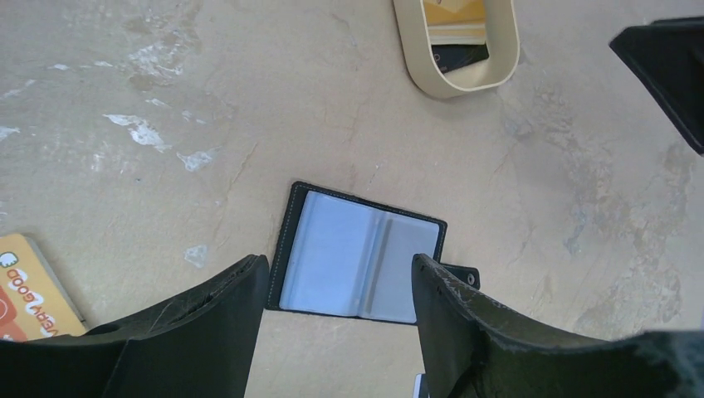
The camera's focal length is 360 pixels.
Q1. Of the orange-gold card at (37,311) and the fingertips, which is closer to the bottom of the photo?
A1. The orange-gold card at (37,311) is closer to the bottom edge than the fingertips.

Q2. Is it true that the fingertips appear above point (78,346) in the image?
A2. Yes.

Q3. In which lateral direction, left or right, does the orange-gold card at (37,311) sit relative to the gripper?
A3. In the photo, the orange-gold card at (37,311) is found to the left of the gripper.

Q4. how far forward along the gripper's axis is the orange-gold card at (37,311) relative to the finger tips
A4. Measured along the approach axis, the fingertips are short of the orange-gold card at (37,311) by 0.014m.

